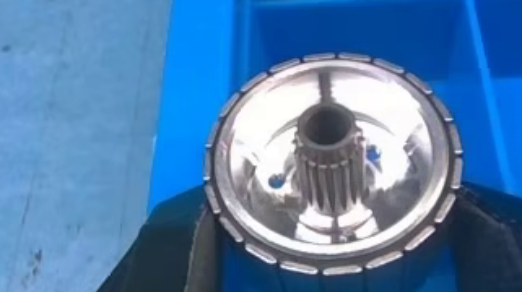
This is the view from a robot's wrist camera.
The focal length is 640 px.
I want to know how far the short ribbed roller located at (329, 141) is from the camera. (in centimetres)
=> roughly 9.8cm
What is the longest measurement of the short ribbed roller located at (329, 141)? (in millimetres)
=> roughly 17mm
